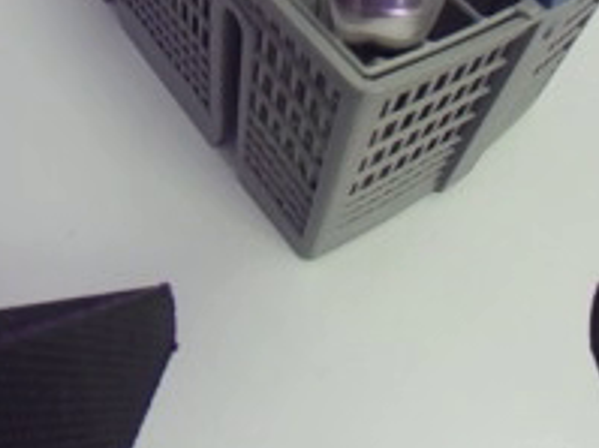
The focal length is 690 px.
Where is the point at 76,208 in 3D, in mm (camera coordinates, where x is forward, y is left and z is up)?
(266, 90, 4)

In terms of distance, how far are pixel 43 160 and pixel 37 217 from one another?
0.086 ft

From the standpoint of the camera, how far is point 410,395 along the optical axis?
248 mm

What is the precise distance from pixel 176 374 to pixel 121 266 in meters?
0.047

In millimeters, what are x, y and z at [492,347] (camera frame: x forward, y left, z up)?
(259, -74, -50)

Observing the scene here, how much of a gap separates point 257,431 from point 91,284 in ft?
0.270

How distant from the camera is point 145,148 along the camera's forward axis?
28.1 cm

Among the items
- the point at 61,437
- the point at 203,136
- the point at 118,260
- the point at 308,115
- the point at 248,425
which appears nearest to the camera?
the point at 61,437

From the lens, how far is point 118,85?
11.54 inches

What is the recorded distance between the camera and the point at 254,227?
27.1 centimetres

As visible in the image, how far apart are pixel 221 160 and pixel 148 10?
2.69 inches

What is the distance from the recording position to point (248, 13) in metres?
0.187

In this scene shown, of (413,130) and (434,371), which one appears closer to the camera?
(413,130)

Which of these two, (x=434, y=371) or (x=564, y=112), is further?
(x=564, y=112)

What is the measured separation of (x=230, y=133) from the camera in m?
0.268

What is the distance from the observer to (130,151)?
0.918 ft

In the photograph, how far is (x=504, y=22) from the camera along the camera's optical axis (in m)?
0.173

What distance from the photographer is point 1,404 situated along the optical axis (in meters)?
0.062

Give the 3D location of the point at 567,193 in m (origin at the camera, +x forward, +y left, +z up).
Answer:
(0.293, -0.120, 0.012)

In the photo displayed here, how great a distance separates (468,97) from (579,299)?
0.376 ft

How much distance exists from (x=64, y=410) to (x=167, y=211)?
0.652ft

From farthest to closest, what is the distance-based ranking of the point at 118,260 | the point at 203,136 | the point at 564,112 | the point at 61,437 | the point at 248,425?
the point at 564,112, the point at 203,136, the point at 118,260, the point at 248,425, the point at 61,437
